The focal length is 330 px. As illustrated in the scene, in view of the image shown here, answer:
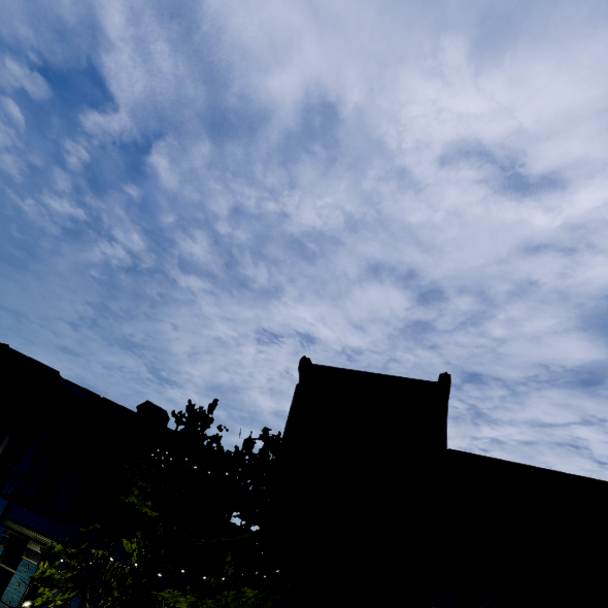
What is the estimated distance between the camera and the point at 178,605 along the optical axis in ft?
19.6

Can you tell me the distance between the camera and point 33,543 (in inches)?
440

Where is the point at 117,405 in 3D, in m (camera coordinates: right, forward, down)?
(-11.04, 19.08, 6.02)

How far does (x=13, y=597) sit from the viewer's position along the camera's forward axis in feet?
34.4

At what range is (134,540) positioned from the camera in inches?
328

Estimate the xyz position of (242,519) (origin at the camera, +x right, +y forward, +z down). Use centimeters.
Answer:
(-152, 796, 533)

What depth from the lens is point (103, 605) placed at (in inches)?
235

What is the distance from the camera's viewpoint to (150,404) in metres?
12.6

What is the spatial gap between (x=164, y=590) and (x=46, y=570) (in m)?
2.05

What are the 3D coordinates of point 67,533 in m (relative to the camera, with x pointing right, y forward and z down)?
(-8.42, 11.28, 8.15)

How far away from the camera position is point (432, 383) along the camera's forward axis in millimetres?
11592

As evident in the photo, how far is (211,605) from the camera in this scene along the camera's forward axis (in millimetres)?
6011

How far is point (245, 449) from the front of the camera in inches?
282
